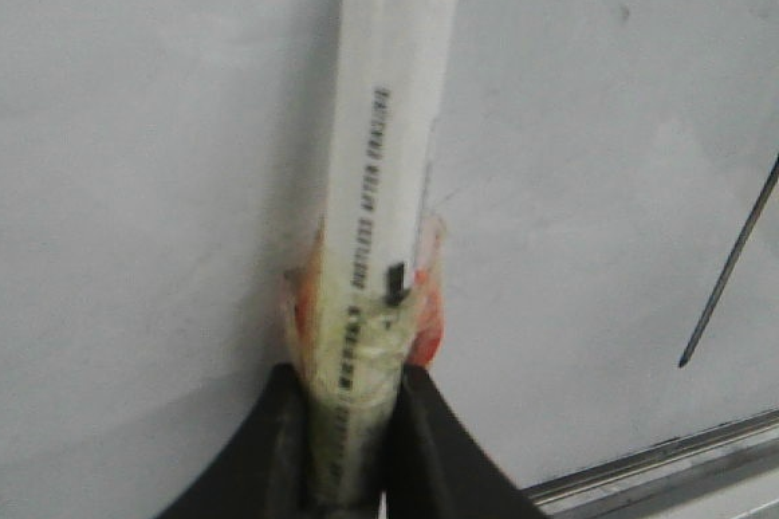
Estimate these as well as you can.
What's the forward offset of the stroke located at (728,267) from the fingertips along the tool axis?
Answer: Approximately 6 cm.
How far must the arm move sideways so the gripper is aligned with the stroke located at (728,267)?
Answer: Right by 10 cm.
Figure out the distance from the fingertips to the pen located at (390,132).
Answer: Approximately 5 cm.
